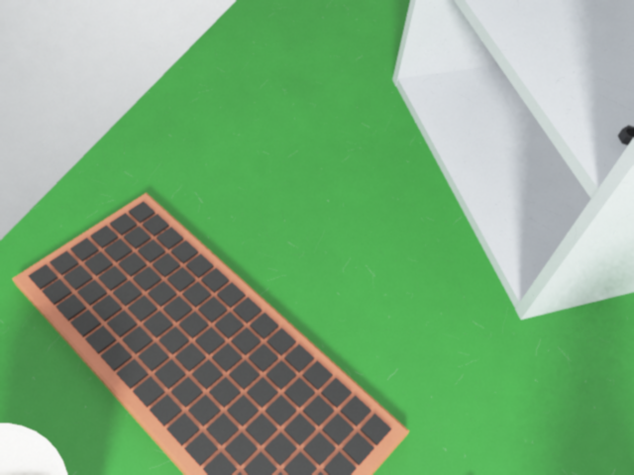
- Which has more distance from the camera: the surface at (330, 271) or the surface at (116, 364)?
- The surface at (330, 271)
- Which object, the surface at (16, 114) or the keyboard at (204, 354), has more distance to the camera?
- The surface at (16, 114)
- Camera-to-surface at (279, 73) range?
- 0.675m
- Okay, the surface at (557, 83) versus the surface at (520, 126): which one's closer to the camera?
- The surface at (557, 83)
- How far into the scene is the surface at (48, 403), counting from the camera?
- 0.446m
